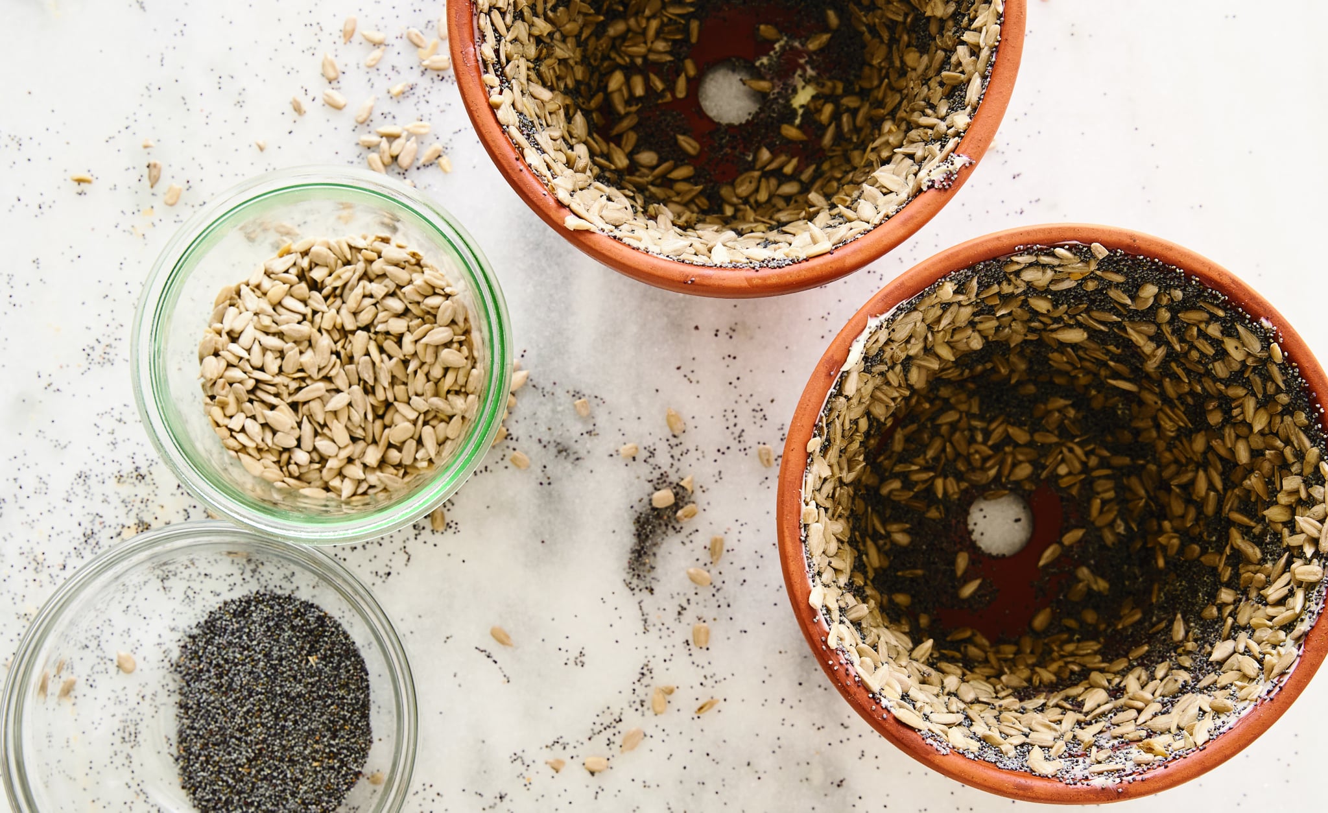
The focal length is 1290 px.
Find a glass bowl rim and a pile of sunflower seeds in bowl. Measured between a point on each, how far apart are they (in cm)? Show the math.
Glass bowl rim: pixel (176, 279), depth ≈ 38.7 cm
Pile of sunflower seeds in bowl: pixel (342, 368), depth ≈ 39.3 cm
Gap across the image ≈ 5.5 cm
Depth gap = 39.3 - 38.7 = 0.6 cm
Total distance = √(gap across the image² + depth gap²) = √(5.5² + 0.6²) = 5.5 cm
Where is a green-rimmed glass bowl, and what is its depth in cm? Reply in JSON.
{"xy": [231, 263], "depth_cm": 40.5}
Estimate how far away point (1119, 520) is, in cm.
40.8
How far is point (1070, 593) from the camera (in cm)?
40.8
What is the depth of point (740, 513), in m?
0.416
